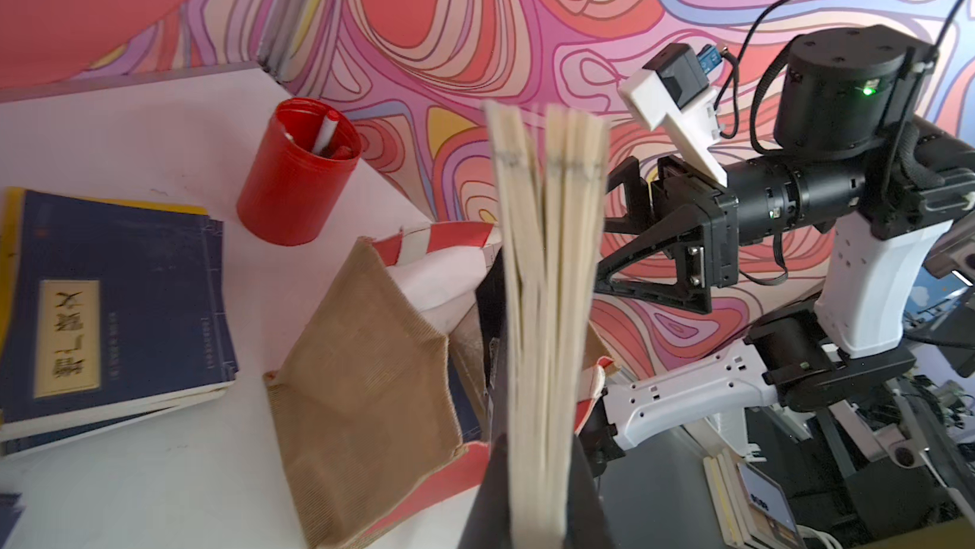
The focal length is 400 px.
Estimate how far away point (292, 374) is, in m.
0.405
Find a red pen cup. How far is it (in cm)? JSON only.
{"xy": [295, 182], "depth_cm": 47.9}
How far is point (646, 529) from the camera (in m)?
0.636
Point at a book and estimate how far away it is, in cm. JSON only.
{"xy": [104, 331], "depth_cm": 32.5}
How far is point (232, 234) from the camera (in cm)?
50.3
